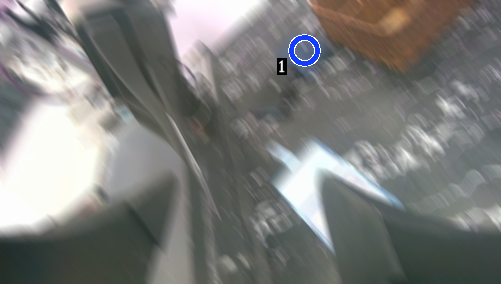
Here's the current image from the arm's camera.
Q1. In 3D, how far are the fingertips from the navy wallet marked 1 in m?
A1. 0.427

